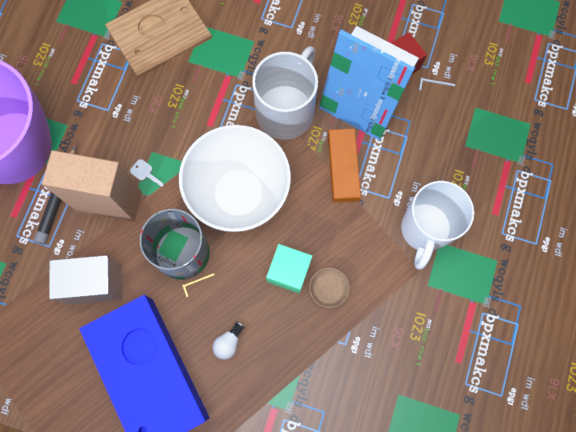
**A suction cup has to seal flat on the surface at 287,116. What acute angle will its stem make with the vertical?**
~90°

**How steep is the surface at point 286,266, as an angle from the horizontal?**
~0°

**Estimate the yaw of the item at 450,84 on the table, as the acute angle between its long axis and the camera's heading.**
~82°

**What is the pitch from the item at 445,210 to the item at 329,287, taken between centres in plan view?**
~16.2 cm

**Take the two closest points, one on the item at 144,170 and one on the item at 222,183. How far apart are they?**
~6.2 cm

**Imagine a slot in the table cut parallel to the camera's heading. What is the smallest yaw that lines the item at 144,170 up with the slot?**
~56°

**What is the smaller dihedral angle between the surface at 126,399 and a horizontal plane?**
~0°

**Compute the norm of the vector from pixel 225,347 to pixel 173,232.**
~17.7 cm

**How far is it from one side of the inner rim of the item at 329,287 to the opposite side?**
~5.1 cm

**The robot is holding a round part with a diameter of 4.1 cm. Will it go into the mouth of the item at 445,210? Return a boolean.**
true

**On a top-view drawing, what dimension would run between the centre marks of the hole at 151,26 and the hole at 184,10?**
~5.5 cm

